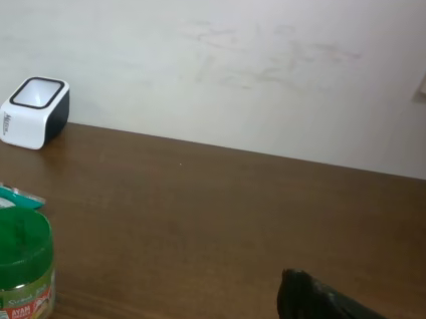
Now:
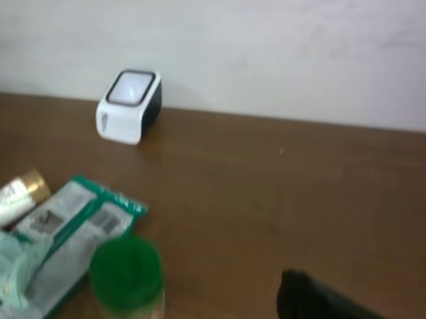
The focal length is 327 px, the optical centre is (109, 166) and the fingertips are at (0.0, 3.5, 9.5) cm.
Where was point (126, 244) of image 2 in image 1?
[11, 213]
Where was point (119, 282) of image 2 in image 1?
out of view
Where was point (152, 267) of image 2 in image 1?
[40, 232]
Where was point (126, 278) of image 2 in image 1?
[6, 245]
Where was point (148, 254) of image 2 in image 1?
[36, 221]
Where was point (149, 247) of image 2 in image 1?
[39, 215]
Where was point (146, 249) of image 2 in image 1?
[35, 217]
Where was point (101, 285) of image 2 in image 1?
out of view
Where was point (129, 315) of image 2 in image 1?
[6, 297]
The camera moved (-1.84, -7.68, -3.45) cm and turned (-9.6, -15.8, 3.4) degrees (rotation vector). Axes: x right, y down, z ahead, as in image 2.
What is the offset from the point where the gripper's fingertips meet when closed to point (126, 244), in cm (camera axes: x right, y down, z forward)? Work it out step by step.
Match in image 1: (11, 213)
Lens distortion: small
With the camera's turn undone = (11, 213) rotated by (9.6, 15.8, -3.4) degrees = (106, 160)
Disparity in y = 160 - 244 = -84 px
Pixels from centre = 160 - 166 = -6 px
Depth = (focal length × move down - pixels from centre × move ahead) / disparity = (327 × (-7.68) - (-6) × (-3.45)) / (-84) = (-2511.36 - 20.7) / (-84) = -2532.06 / (-84) = 30.1 cm
Right of the camera = (x - centre x) × depth / focal length = (126 - 109) × 30.1 / 327 = 1.6 cm
Down from the camera = (y - centre y) × depth / focal length = (244 - 166) × 30.1 / 327 = 7.2 cm
From the fingertips = (right, down, depth) - fingertips = (1.6, 7.2, 30.1) - (0.0, 3.5, 9.5) = (1.6, 3.7, 20.6) cm
If I closed now, would that point be between the fingertips? no
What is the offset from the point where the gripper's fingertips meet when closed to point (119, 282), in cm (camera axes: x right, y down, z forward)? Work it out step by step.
Match in image 1: out of view, so can't triangulate
Estimated depth ≈ 27.3 cm
Right of the camera = (x - centre x) × depth / focal length = (119 - 109) × 27.3 / 327 = 0.8 cm
Down from the camera = (y - centre y) × depth / focal length = (282 - 166) × 27.3 / 327 = 9.7 cm
From the fingertips = (right, down, depth) - fingertips = (0.8, 9.7, 27.3) - (0.0, 3.5, 9.5) = (0.8, 6.2, 17.8) cm
If I closed now, would that point be between the fingertips? no
